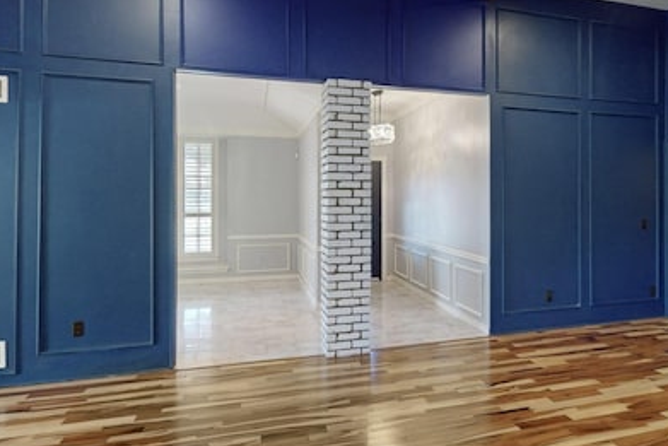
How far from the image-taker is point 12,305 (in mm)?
4206

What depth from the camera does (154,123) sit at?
4.35 m

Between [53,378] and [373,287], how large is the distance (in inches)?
179

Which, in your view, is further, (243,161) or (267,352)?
(243,161)

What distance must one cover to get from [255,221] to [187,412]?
20.1ft

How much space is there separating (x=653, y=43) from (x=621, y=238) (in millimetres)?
2264

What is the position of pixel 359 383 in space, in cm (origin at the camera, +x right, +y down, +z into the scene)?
(22, 118, 384)

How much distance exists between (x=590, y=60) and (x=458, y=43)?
1.57 metres

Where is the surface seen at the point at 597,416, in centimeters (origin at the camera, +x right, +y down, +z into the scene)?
(165, 121, 300)

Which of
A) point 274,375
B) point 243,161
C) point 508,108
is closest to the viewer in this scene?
point 274,375

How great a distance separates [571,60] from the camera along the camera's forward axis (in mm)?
4999

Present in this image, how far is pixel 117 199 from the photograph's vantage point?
4.33 meters

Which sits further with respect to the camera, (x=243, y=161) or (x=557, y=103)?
(x=243, y=161)

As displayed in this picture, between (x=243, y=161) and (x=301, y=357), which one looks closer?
(x=301, y=357)

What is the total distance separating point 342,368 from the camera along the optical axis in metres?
4.21

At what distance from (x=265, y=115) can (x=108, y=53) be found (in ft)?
13.9

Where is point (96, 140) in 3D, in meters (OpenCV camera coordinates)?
(-1.80, -0.65, 4.29)

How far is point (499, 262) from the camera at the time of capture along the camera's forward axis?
497 cm

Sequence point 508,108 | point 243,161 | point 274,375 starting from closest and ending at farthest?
1. point 274,375
2. point 508,108
3. point 243,161

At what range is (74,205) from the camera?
4281 millimetres

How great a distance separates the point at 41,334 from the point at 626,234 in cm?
550

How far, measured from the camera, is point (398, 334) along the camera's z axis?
5164 millimetres

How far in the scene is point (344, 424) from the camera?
3.16m
